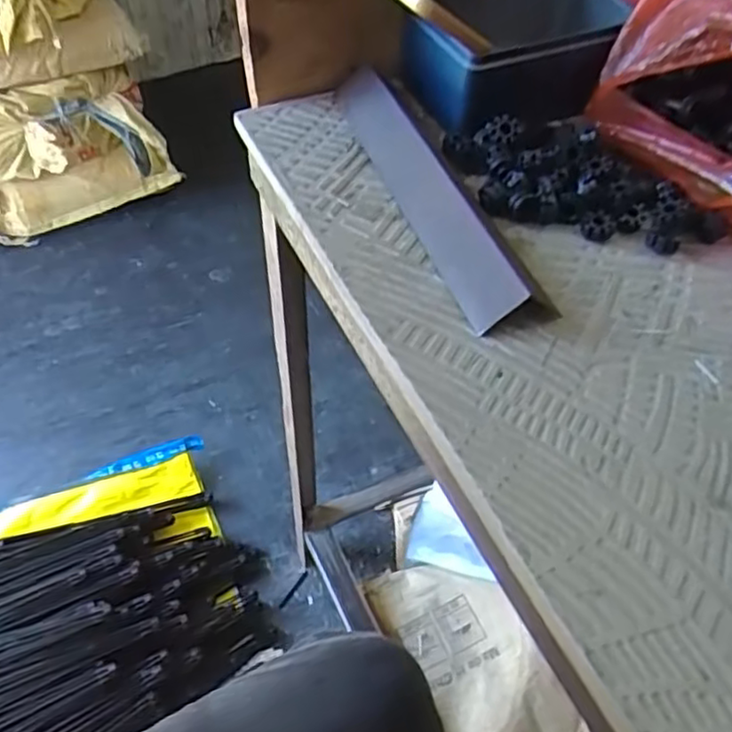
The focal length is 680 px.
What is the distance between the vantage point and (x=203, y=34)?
2.074m

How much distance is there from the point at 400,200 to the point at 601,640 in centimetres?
27.8

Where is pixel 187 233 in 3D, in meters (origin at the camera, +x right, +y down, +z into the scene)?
(-0.422, -0.315, 1.621)

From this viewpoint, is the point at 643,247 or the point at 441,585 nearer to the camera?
the point at 643,247

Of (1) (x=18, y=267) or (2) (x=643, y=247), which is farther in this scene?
(1) (x=18, y=267)

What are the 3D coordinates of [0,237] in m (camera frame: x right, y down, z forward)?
(-0.838, -0.294, 1.569)

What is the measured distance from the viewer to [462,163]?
0.452 metres

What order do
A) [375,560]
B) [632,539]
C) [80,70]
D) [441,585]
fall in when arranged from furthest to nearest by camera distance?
[80,70], [375,560], [441,585], [632,539]

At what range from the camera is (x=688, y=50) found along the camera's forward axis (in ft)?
1.393

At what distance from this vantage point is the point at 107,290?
4.979 feet

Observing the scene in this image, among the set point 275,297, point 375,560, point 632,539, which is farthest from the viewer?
point 375,560

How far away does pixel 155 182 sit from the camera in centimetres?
160.0

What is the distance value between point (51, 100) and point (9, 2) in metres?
0.231

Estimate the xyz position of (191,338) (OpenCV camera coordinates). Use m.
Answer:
(-0.361, -0.058, 1.417)

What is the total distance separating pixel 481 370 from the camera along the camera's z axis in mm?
350

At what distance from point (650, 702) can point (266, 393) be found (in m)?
1.129

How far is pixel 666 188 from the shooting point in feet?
1.410

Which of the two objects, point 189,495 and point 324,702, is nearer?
point 324,702

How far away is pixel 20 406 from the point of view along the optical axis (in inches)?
51.91

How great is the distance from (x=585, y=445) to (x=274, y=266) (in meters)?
0.356

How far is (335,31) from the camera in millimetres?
463

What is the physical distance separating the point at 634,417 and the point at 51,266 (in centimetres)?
149.8

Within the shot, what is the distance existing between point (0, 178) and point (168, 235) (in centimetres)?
36.9
